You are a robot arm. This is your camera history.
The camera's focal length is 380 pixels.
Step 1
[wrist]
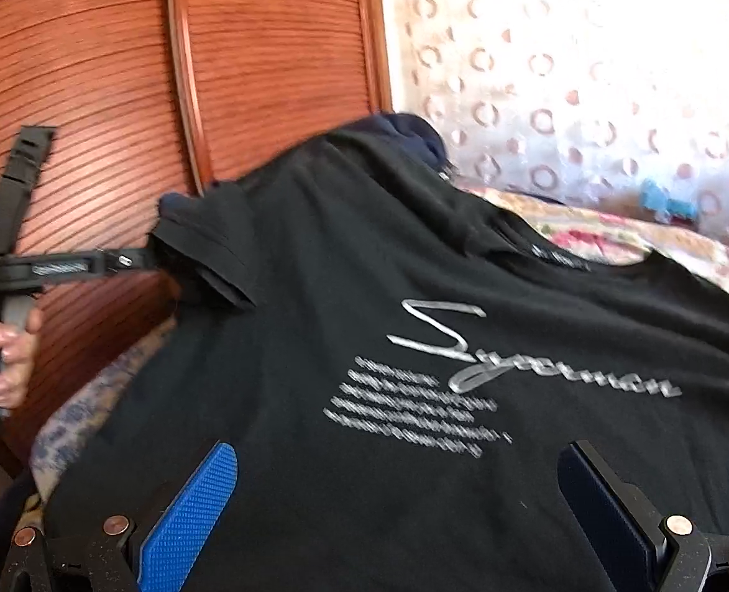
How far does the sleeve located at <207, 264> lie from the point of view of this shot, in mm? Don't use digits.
two hundred eighty-four millimetres
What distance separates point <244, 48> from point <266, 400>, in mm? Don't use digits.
nine hundred nineteen millimetres
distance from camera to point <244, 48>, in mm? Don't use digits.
seven hundred ninety-five millimetres
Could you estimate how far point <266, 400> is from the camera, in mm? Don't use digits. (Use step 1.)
two hundred forty-seven millimetres
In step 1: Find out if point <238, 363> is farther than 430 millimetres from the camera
nope
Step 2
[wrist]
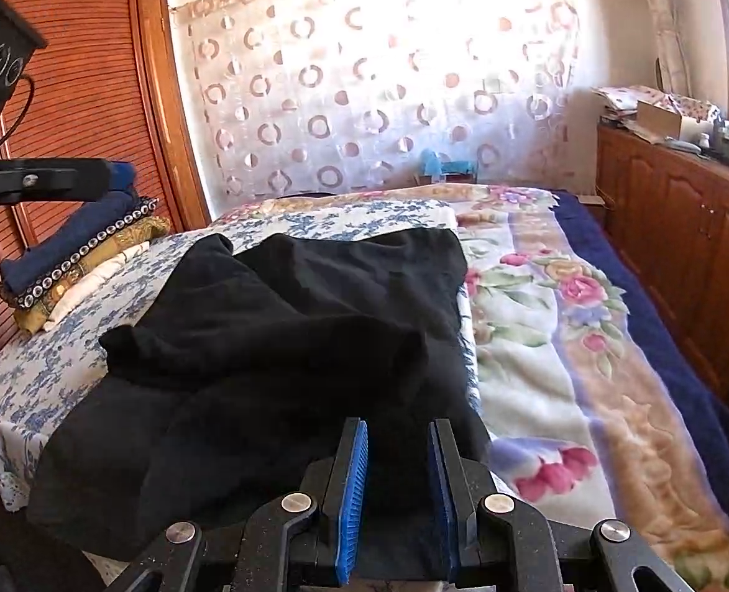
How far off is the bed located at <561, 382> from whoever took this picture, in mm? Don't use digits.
five hundred forty-two millimetres
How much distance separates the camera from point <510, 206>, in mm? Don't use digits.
one thousand two hundred forty-six millimetres
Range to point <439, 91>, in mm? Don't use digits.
one thousand eight hundred fifty-two millimetres
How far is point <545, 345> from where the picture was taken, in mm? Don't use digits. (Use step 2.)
six hundred twenty-six millimetres
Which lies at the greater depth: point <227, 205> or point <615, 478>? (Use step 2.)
point <227, 205>
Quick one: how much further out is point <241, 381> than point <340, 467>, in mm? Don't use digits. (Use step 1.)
fifty-seven millimetres
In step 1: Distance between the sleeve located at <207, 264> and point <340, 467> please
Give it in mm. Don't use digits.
one hundred eighty-two millimetres
